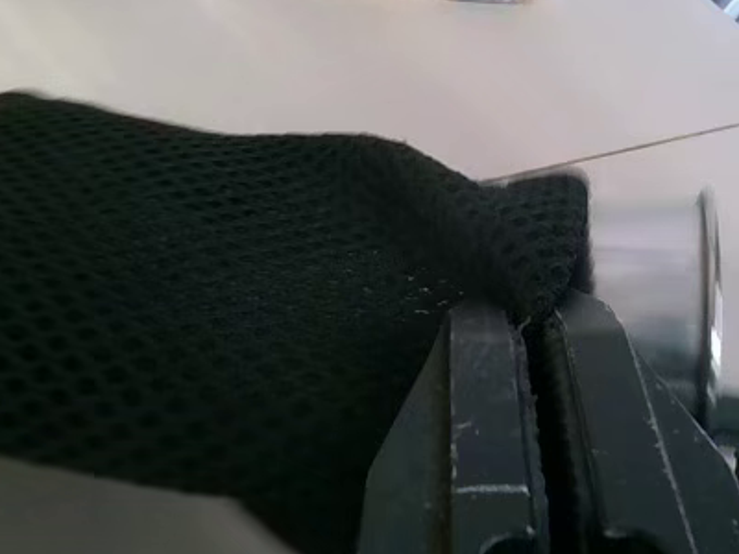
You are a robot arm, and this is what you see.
Between point (x=159, y=301) and point (x=298, y=41), which is nearer the lens?
Answer: point (x=159, y=301)
Camera distance of point (x=577, y=372)?
Answer: 2.7 inches
For this image, is the camera closer to point (x=313, y=311) or not, when compared with point (x=357, y=54)? Write 1 for yes and 0 for no.
Answer: 1
